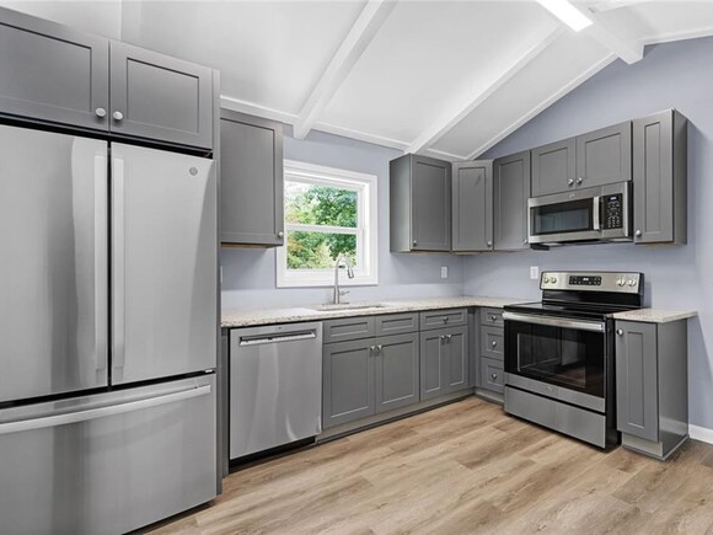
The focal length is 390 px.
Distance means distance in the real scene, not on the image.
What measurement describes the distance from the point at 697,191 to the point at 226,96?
356 centimetres

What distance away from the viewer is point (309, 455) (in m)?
2.63

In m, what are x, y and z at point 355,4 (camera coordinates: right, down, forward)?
(0.00, -1.65, 2.44)

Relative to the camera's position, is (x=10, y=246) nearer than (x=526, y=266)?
Yes

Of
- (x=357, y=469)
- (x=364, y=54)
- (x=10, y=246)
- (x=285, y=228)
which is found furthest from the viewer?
(x=285, y=228)

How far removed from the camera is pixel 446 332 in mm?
3479

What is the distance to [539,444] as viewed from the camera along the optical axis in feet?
9.05

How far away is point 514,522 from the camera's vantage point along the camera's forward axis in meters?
1.92

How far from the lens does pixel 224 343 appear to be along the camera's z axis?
2.33 meters

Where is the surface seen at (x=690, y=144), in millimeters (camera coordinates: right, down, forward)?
(2463, -907, 2852)

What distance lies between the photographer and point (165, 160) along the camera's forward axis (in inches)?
75.8

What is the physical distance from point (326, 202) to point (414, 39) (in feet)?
5.00

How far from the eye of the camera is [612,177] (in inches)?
117

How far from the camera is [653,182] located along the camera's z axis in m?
2.76

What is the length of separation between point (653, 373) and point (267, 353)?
8.15ft

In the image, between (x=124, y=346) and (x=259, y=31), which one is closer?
(x=124, y=346)

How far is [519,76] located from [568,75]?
0.47m

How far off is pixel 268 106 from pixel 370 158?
114 centimetres

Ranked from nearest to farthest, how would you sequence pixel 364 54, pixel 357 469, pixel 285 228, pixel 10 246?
pixel 10 246 → pixel 357 469 → pixel 364 54 → pixel 285 228

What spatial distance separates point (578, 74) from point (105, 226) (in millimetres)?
3799

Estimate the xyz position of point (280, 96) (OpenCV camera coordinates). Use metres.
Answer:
(-0.60, -1.36, 3.10)

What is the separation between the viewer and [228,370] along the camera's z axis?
235 cm

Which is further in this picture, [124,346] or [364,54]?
[364,54]
